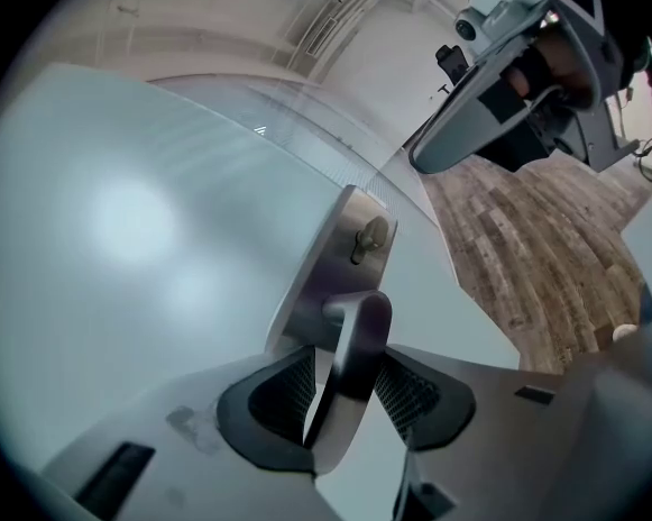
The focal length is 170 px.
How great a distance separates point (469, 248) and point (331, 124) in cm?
163.3

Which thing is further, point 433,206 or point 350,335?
point 433,206

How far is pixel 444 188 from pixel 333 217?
226.8cm

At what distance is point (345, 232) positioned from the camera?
0.429 feet

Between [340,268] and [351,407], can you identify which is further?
[340,268]

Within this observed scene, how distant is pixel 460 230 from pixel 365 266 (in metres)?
1.574

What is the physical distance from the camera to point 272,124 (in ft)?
2.636

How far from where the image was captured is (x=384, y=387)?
0.078 metres

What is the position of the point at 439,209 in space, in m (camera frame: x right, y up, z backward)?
(1.247, 0.576, -1.604)

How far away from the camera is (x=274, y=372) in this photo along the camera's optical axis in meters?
0.062

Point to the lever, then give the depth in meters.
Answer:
(355, 336), 0.079 meters

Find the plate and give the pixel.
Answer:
(339,262)

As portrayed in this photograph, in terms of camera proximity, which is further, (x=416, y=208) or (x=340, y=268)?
(x=416, y=208)

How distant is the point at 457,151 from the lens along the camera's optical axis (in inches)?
3.06

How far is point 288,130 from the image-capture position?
857mm

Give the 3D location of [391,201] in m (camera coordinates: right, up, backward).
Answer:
(0.440, 0.407, -1.074)

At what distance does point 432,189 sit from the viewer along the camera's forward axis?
1.925 meters

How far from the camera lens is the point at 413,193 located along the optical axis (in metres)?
1.569

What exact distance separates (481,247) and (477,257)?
0.088 meters
